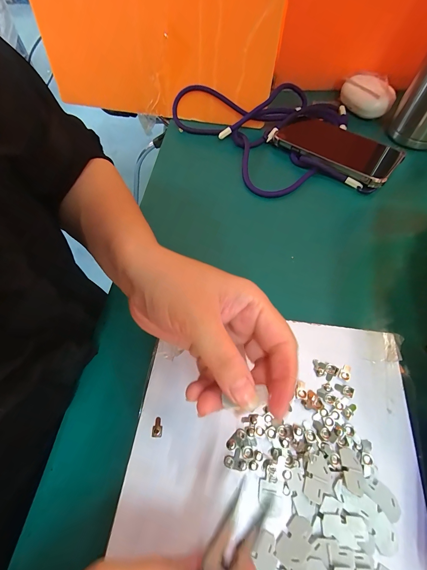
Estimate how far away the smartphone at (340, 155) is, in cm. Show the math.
Edges: (279, 129), (392, 172)
True size across the view ≈ 16.9 cm
Apparent size = √((392 − 279)² + (172 − 129)²) = 121 px
Focal length ≈ 260 px
Depth = focal length × true size / apparent size = 260 × 16.9 / 121 = 36.3 cm
